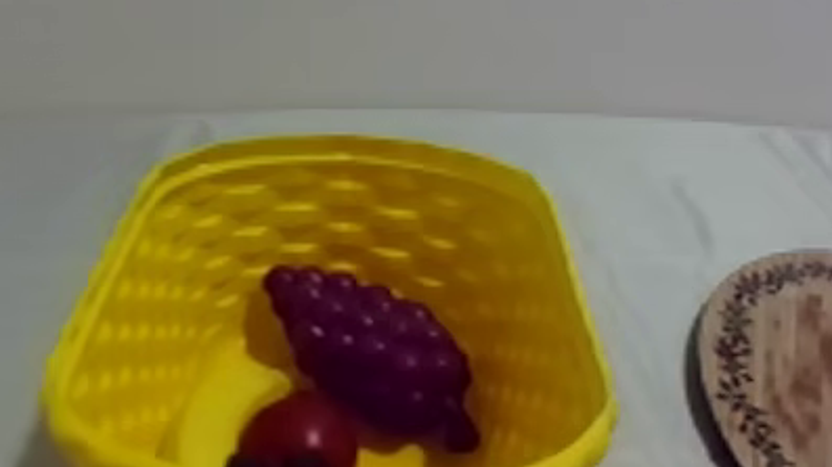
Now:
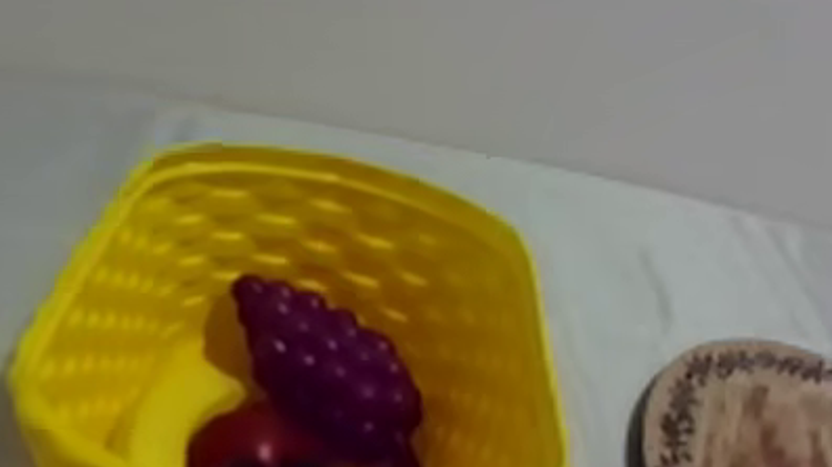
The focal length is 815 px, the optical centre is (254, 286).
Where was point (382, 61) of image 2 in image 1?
[384, 39]
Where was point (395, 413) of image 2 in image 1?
[441, 378]
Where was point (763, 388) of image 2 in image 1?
[816, 298]
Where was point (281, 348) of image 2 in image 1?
[319, 333]
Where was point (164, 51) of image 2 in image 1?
[168, 66]
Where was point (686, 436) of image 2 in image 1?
[744, 357]
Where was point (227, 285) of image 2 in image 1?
[258, 280]
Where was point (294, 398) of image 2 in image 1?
[339, 380]
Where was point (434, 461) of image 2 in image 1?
[489, 419]
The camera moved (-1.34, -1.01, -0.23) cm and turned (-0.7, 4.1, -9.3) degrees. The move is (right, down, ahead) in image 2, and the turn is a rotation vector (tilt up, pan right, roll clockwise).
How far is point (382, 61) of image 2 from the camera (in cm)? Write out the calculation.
Match in image 1: (384, 39)
Lens distortion: too large to triangulate
Depth by eye ≈ 67.4 cm
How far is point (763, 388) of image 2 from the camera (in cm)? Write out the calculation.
Match in image 1: (816, 298)
Lens distortion: too large to triangulate
Depth by eye ≈ 45.4 cm
